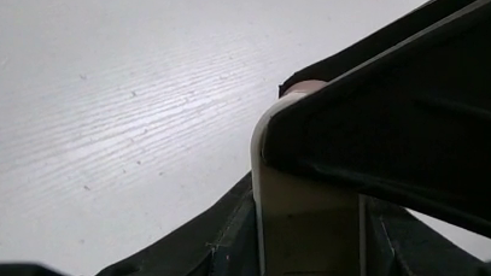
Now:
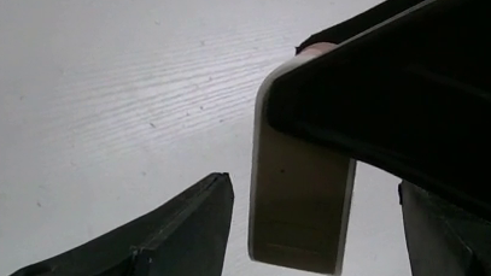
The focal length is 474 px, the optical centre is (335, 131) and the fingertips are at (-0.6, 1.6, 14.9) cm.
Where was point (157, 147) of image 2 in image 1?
[94, 211]
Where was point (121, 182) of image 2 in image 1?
[57, 255]
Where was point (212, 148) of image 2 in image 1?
[155, 204]
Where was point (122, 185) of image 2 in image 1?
[59, 257]
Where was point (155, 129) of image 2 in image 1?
[90, 192]
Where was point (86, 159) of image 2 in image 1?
[14, 236]
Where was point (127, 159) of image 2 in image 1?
[61, 229]
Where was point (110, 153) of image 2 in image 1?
[42, 225]
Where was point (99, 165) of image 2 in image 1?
[30, 240]
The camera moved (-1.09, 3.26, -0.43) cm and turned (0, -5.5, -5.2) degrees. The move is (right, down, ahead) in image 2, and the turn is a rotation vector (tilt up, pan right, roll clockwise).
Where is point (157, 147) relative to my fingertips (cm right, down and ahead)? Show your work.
In image 1: (94, 211)
Lens distortion: small
With the camera's turn undone = (94, 211) rotated by (0, 5.5, 5.2) degrees = (143, 188)
Disparity in y = 188 - 147 = 41 px
Pixels from centre = 188 - 131 = 57 px
Depth = (focal length × move down - pixels from centre × move ahead) / disparity = (474 × 3.26 - 57 × (-0.43)) / 41 = (1545.24 - (-24.51)) / 41 = 1569.75 / 41 = 38.3 cm
Right of the camera = (x - centre x) × depth / focal length = (157 - 335) × 38.3 / 474 = -14.4 cm
Down from the camera = (y - centre y) × depth / focal length = (147 - 131) × 38.3 / 474 = 1.3 cm
Offset = (right, down, depth) - fingertips = (-14.4, 1.3, 38.3) - (-0.6, 1.6, 14.9) = (-13.8, -0.3, 23.4) cm
Would closing now pinch that exact spot? no
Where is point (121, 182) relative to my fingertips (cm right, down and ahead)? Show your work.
In image 1: (57, 255)
Lens distortion: small
With the camera's turn undone = (57, 255) rotated by (0, 5.5, 5.2) degrees = (106, 226)
Disparity in y = 226 - 182 = 44 px
Pixels from centre = 226 - 131 = 95 px
Depth = (focal length × move down - pixels from centre × move ahead) / disparity = (474 × 3.26 - 95 × (-0.43)) / 44 = (1545.24 - (-40.85)) / 44 = 1586.09 / 44 = 36.0 cm
Right of the camera ≈ -16.4 cm
Down from the camera ≈ 4.0 cm
Offset = (right, down, depth) - fingertips = (-16.4, 4.0, 36.0) - (-0.6, 1.6, 14.9) = (-15.8, 2.4, 21.1) cm
Would closing now pinch that exact spot? no
